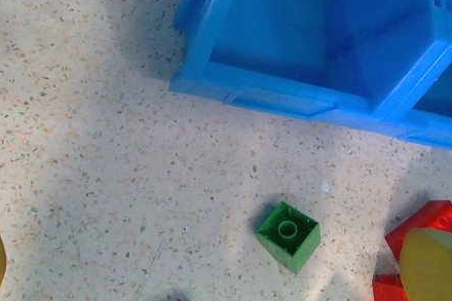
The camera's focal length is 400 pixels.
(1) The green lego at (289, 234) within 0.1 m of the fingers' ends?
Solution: No
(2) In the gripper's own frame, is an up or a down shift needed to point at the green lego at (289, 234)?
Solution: Down
